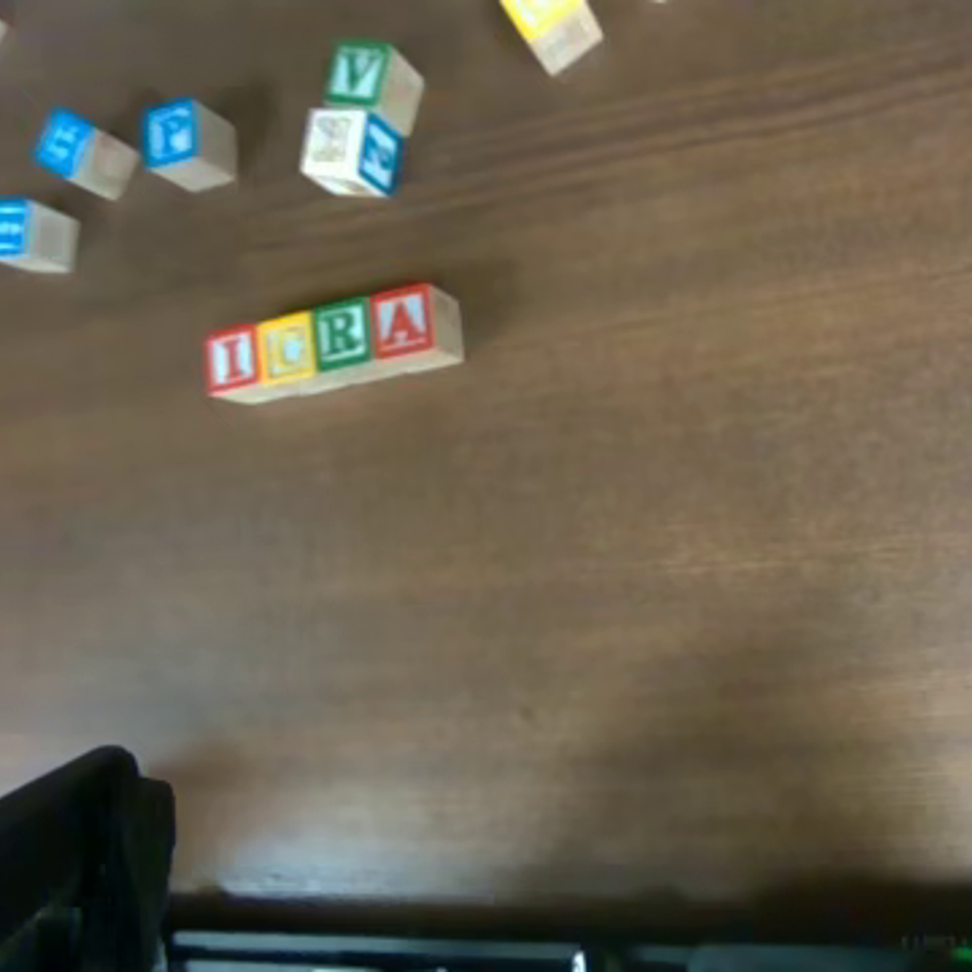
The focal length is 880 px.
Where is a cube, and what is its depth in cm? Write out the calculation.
Position in the image: (187, 133)
Opposite edges: (144, 144), (233, 144)
Size in the image = 233 - 144 = 89 px
Actual size ~ 4.2 cm
Distance = focal length * actual size / size in the image = 880 * 4.2 / 89 = 41.5 cm
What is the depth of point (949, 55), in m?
0.347
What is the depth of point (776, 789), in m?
0.351
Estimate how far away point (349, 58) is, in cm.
40.0
